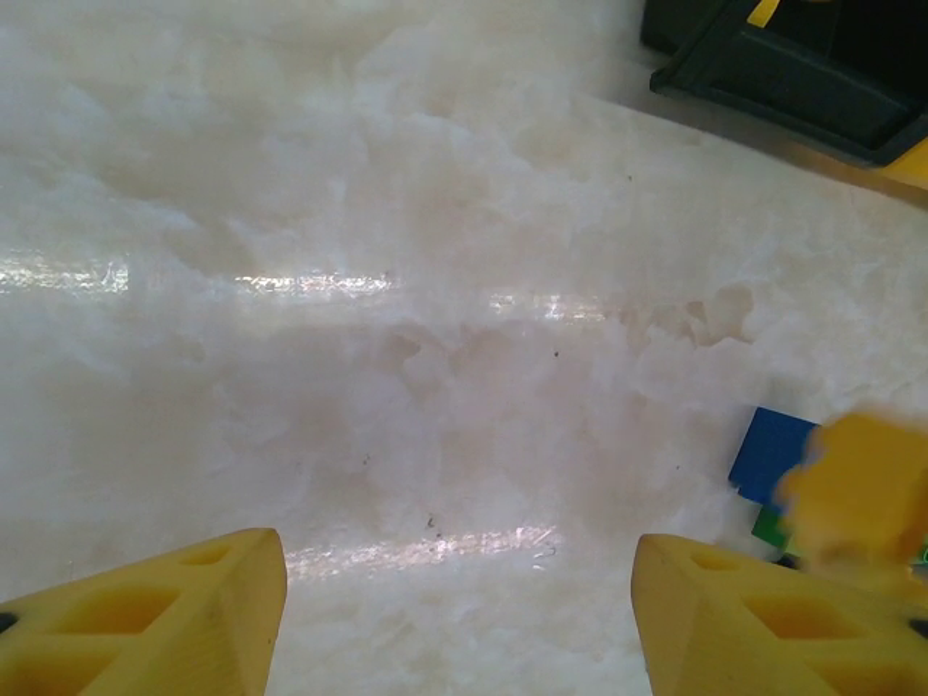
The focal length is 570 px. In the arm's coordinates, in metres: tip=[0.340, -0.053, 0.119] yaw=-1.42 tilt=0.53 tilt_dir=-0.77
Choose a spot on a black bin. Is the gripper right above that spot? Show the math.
Black bin: pixel (783, 80)
Going straight down, the gripper lands at: (322, 414)
Error right in the picture ~ 0.149 m
Error up in the picture ~ 0.112 m
Picture right, in the arm's axes = (cos(yaw), sin(yaw)) = (cos(-1.42), sin(-1.42)) = (0.150, -0.989)
Picture up, in the arm's axes = (-sin(yaw), cos(yaw)) = (0.989, 0.150)
Move = error right * picture right + error up * picture up = 0.149 * (0.150, -0.989) + 0.112 * (0.989, 0.150) = (0.133, -0.131) m
Target = tip + move = (0.340, -0.053) + (0.133, -0.131) = (0.473, -0.184) m
Length of the move = sqrt(0.133**2 + (-0.131)**2) = 0.187 m
Lined up (within 0.02 m)? 0.187 >= 0.02, so no
